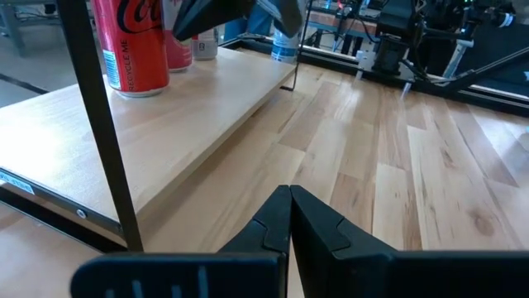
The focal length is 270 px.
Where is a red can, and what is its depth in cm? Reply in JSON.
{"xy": [127, 17], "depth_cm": 25.9}
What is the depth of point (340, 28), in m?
1.589
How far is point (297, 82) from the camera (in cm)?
54.6
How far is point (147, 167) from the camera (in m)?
0.210
